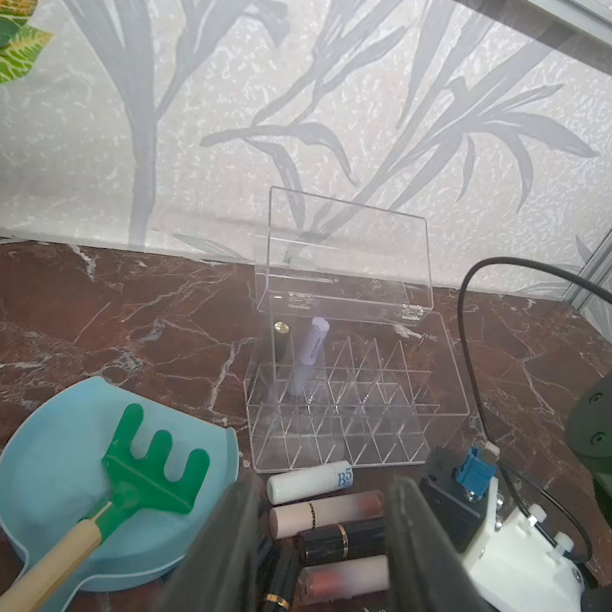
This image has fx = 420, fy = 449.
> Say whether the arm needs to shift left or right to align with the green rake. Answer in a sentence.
Relative to the gripper, the green rake is on the left.
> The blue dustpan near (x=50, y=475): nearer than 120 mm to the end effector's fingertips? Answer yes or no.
No.
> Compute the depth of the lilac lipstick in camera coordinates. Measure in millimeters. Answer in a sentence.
The lilac lipstick is at a depth of 371 mm.
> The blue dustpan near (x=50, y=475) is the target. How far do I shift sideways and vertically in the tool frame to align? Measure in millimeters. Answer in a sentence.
In the gripper frame, pointing the fingers straight at the blue dustpan near (x=50, y=475) calls for a shift of 179 mm to the left and 153 mm down.
